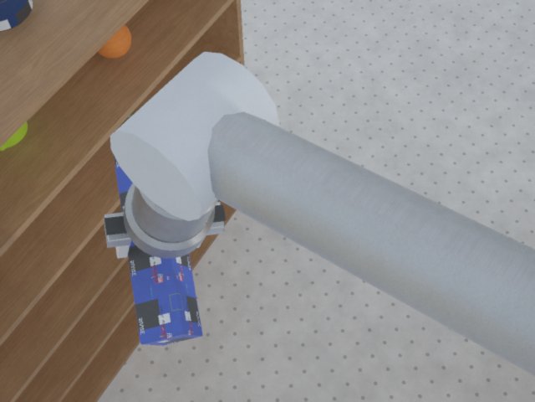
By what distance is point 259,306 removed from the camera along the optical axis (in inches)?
59.02

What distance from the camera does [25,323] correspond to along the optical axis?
1.15 m

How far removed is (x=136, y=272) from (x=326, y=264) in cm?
98.5

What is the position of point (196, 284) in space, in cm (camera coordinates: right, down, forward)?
(-16.2, 19.1, 153.2)

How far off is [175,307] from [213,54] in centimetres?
26.2

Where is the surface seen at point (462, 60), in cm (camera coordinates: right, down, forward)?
(55.6, -39.9, 190.4)

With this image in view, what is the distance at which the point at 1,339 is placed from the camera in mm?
974

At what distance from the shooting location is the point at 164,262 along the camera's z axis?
0.60 metres

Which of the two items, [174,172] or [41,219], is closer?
[174,172]

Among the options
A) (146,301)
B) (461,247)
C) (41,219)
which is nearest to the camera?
(461,247)

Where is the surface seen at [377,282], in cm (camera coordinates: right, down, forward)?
(5.7, 4.2, 34.5)

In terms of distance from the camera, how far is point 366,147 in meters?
1.74

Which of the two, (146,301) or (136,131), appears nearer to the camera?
(136,131)

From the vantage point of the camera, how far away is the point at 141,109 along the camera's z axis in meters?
0.39

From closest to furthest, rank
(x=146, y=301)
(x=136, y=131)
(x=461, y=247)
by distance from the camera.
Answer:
1. (x=461, y=247)
2. (x=136, y=131)
3. (x=146, y=301)

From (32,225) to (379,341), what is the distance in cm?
77.4

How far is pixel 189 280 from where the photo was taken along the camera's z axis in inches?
24.70

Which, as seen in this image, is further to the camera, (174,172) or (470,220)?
(174,172)

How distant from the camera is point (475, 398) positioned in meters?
1.38

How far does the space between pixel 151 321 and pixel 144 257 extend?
5.8 centimetres

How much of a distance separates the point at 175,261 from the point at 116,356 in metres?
0.90

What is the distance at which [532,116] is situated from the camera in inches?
70.40

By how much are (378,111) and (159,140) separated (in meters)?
1.49
